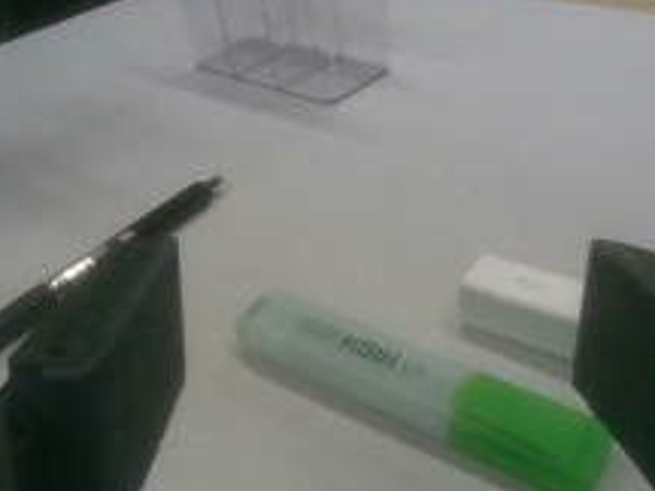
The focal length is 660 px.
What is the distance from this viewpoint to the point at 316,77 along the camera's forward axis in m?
0.382

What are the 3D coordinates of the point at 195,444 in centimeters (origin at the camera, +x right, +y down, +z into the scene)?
(-4.1, 6.1, 20.3)

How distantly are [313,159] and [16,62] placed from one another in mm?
287

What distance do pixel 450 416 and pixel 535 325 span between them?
44 millimetres

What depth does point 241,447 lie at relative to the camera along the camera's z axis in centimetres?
20.0

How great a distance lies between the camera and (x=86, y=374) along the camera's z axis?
6.7cm

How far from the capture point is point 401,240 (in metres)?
0.272

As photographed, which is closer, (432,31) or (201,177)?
(201,177)

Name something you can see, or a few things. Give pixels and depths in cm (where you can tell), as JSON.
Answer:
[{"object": "pen", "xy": [77, 271]}, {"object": "green highlighter", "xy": [423, 398], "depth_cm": 19.0}, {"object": "white eraser", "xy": [520, 301], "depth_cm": 20.7}]

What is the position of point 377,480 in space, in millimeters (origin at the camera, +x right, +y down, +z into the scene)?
(14, 66, 187)

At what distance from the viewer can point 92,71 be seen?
1.494ft

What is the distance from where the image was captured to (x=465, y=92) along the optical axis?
371mm

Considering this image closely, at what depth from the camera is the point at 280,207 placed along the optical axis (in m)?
0.300

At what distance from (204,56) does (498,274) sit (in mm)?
287

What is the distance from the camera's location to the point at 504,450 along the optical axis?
0.177 m

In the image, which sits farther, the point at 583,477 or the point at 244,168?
the point at 244,168

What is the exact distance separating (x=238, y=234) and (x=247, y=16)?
16.5cm

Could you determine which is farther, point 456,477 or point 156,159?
point 156,159
